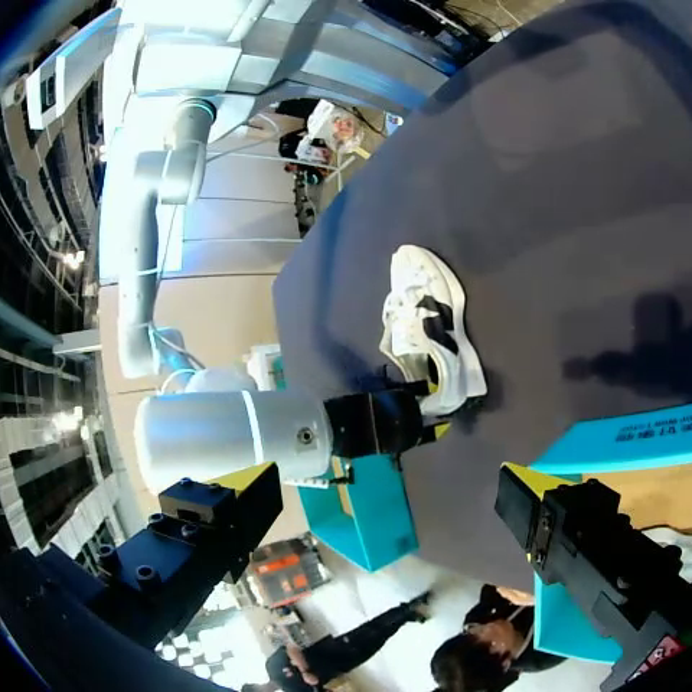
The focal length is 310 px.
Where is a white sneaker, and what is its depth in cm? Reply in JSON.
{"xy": [426, 342], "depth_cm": 41.9}
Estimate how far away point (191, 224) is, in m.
1.99
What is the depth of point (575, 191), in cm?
29.9
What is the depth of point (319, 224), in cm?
84.4
